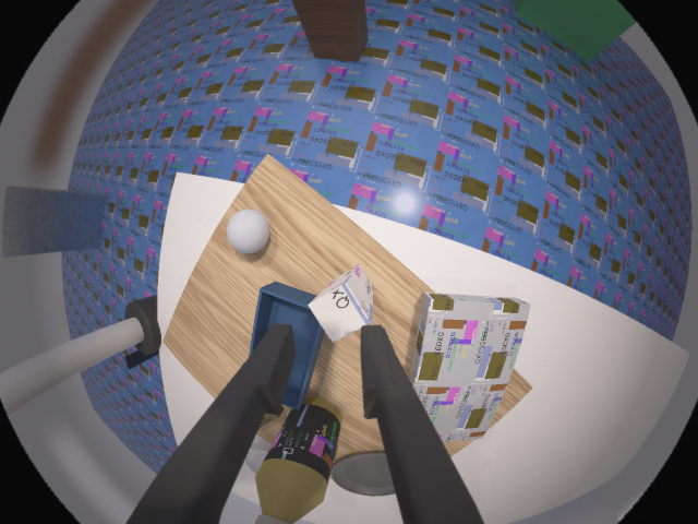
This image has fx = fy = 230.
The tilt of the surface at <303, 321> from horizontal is 0°.
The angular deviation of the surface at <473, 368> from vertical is 90°.
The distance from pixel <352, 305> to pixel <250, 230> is 123 millimetres.
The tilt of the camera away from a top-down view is 8°.
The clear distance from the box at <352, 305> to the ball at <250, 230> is 74 millimetres.
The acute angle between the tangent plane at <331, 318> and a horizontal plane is 0°.
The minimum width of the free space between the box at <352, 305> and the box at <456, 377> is 49 millimetres.
